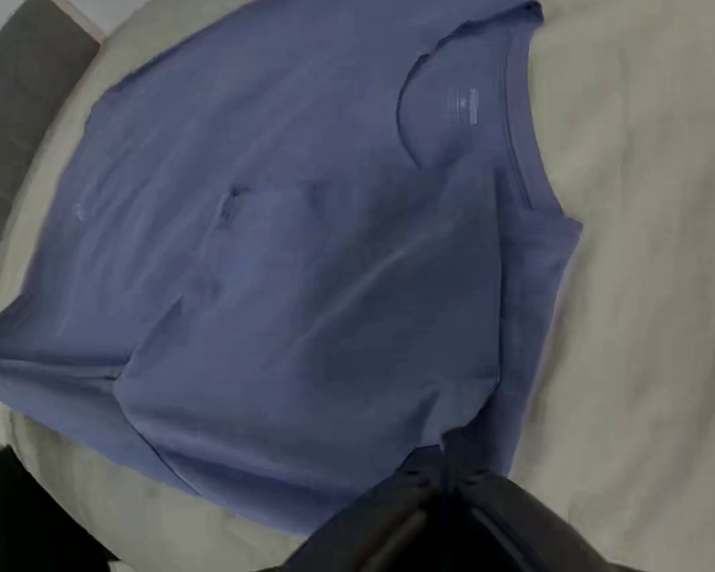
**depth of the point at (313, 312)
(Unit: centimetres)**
approximately 19.9 centimetres

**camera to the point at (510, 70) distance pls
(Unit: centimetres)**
approximately 19.7 centimetres

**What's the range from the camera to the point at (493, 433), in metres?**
approximately 0.144 metres

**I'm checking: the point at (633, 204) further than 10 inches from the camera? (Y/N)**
N

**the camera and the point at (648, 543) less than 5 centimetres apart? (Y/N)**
N

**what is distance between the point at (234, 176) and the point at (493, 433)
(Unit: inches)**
approximately 8.7 inches

